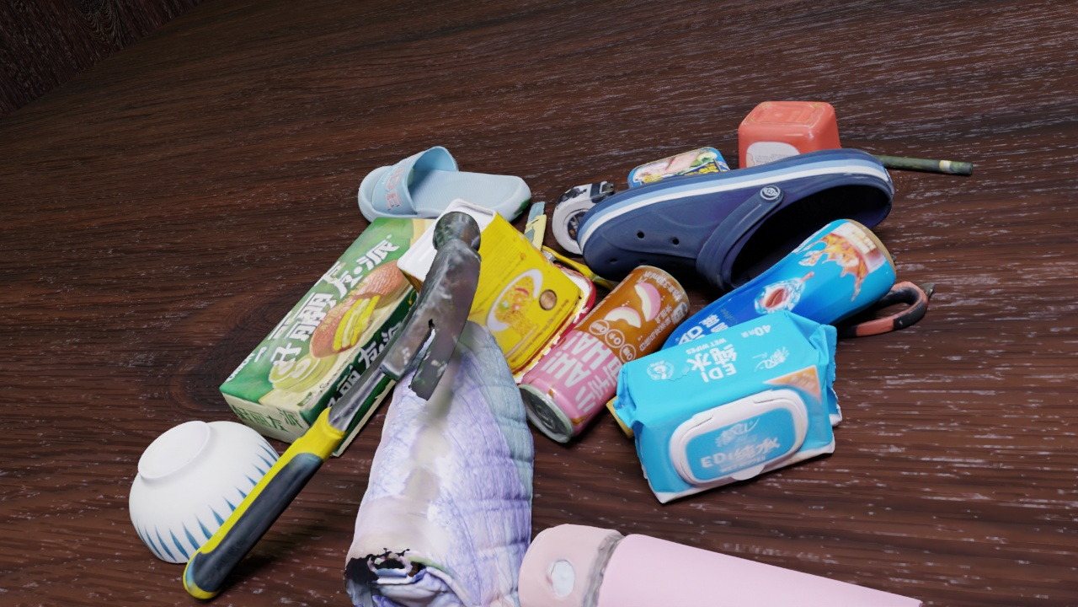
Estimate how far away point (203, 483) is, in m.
0.575
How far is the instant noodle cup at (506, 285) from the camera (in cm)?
61.8
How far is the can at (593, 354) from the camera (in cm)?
58.3
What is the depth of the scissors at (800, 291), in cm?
61.1
